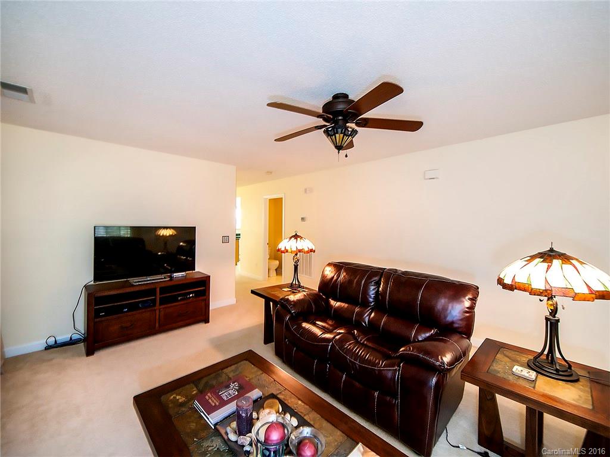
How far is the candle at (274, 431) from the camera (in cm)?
95.0
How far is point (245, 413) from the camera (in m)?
1.06
